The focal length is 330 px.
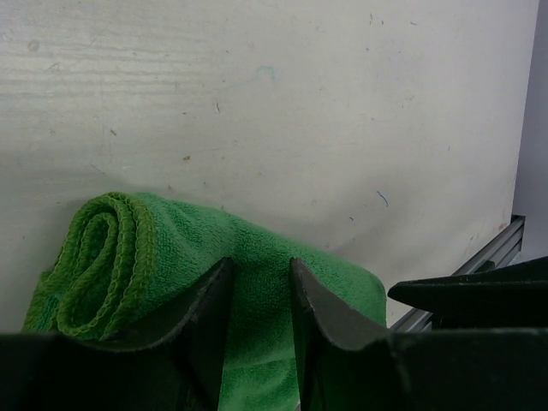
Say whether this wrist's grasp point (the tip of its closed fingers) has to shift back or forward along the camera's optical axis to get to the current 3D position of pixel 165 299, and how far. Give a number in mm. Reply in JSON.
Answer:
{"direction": "back", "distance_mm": 36}

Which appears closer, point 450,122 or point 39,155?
point 39,155

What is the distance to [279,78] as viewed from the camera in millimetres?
184

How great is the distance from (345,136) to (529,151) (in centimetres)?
55.3

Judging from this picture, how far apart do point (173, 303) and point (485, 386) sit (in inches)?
3.21

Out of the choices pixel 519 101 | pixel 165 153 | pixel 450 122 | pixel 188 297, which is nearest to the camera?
pixel 188 297

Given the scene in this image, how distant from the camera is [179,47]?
14.3cm

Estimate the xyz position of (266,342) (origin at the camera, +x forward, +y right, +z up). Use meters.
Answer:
(0.149, -0.006, -0.060)

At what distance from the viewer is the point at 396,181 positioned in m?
0.289

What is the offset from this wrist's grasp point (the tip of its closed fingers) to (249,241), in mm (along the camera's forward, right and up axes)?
(0, -5, 10)

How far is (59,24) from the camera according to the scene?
0.375 ft

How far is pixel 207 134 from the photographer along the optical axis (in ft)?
0.523

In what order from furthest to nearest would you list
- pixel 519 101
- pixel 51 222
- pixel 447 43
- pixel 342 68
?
pixel 519 101 → pixel 447 43 → pixel 342 68 → pixel 51 222

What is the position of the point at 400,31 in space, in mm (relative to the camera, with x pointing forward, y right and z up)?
(257, 94, 138)

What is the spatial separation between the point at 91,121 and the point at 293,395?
0.178 m

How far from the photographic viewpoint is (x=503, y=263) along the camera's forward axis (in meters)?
0.589

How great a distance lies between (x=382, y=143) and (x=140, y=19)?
19.3 centimetres

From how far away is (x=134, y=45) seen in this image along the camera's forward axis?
0.430ft

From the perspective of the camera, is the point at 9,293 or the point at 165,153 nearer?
the point at 9,293

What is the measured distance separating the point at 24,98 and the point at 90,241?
0.172ft

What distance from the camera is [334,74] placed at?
214mm

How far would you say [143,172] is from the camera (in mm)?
142

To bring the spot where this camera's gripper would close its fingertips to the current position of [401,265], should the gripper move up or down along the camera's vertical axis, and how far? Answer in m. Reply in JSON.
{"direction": "down", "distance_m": 0.030}

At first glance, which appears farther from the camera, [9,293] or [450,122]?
[450,122]

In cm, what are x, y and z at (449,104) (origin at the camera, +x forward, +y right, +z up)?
(34.0, 17.5, 10.7)

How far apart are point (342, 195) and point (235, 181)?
95mm

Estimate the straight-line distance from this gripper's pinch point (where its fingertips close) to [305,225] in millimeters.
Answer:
75
